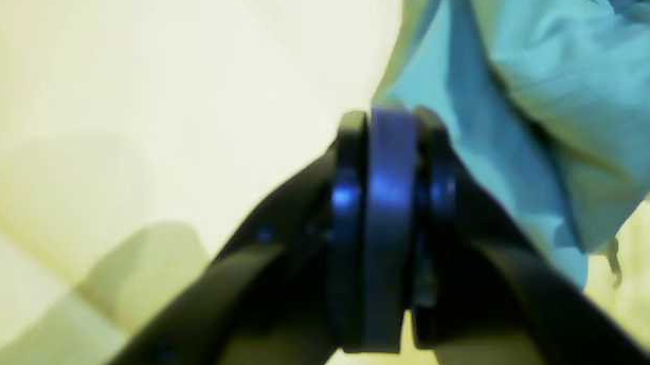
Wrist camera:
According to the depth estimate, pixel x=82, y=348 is 6.7 inches from the camera.
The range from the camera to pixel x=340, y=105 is 10.0 inches.
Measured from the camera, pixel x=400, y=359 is 9.2 inches away.
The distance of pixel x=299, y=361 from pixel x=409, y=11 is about 9.6 inches.
